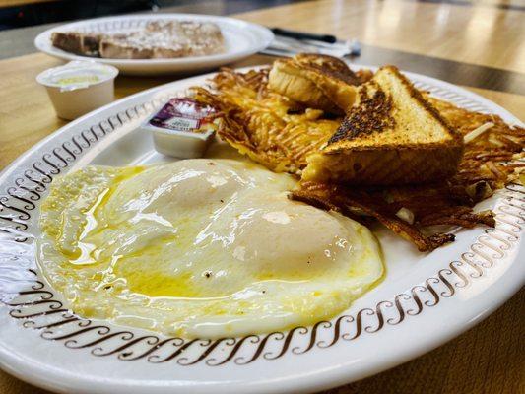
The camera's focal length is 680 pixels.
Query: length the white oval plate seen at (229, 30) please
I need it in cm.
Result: 23
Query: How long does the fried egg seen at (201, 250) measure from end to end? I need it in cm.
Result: 18
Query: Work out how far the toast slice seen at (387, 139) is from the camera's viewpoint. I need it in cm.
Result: 41
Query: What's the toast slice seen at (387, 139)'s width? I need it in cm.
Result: 8
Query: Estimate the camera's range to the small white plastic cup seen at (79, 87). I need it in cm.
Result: 50
